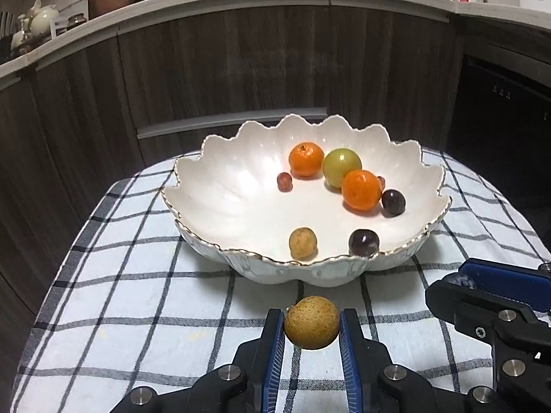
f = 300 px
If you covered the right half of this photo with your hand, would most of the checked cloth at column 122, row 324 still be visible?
yes
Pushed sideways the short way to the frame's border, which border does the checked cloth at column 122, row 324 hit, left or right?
left
